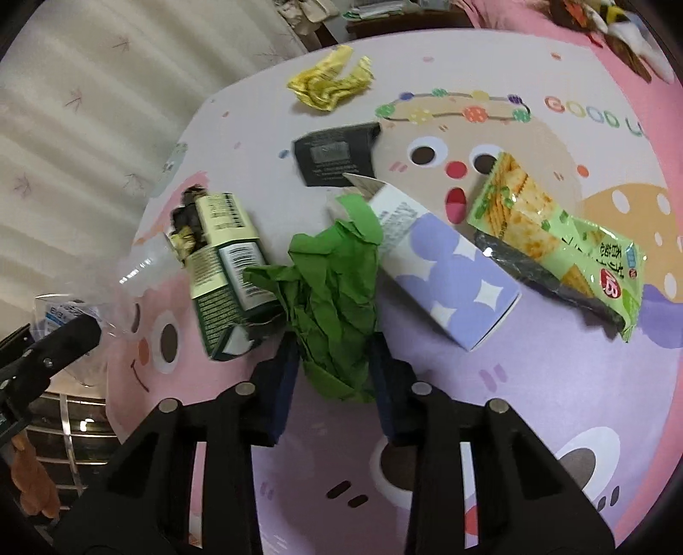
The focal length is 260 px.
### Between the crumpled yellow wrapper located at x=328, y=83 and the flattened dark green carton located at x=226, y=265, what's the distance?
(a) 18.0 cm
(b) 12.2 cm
(a)

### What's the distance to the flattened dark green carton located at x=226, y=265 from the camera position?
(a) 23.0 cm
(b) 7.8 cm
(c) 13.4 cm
(c)

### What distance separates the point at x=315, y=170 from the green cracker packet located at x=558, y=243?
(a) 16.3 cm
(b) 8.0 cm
(a)

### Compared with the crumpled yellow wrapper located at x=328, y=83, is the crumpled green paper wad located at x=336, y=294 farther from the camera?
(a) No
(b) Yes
(a)

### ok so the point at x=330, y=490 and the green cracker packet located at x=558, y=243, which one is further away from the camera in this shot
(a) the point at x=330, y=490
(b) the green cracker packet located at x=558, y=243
(a)

